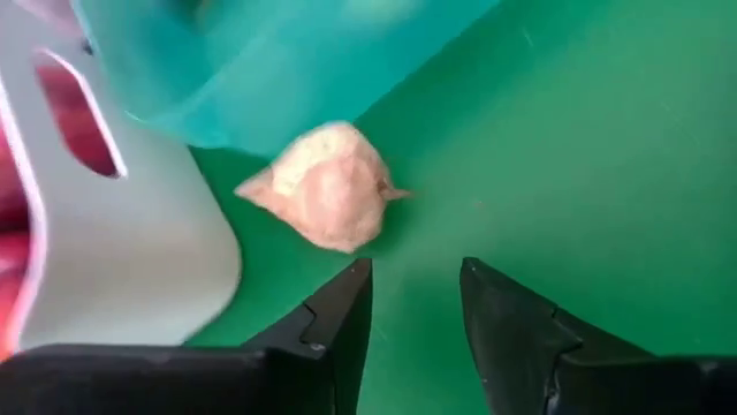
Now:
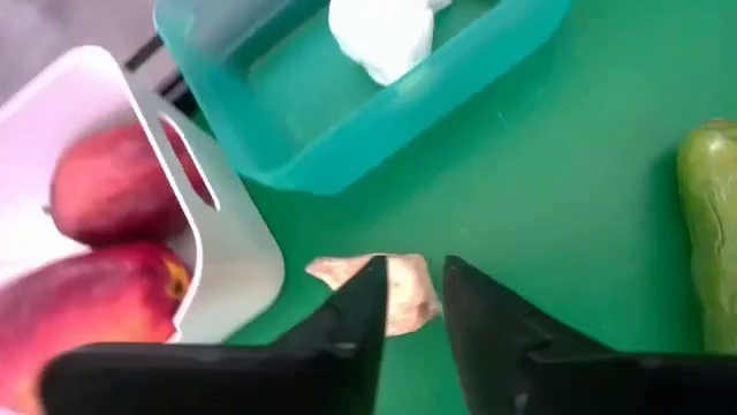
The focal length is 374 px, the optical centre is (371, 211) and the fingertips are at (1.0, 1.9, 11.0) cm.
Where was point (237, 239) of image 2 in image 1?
[165, 218]
